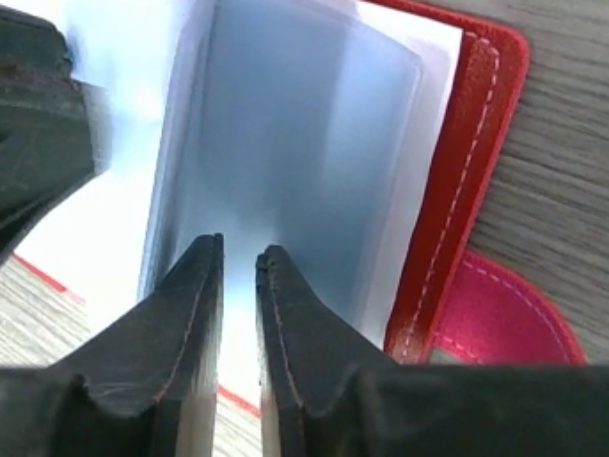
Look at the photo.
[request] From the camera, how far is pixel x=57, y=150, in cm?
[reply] 13.4 cm
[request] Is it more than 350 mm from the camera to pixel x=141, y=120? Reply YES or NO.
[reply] NO
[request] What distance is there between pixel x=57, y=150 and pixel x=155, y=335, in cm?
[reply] 6.0 cm
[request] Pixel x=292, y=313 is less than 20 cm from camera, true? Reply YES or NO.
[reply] YES
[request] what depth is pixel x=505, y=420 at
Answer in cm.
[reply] 3.5 cm
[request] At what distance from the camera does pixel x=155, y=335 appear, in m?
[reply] 0.092 m
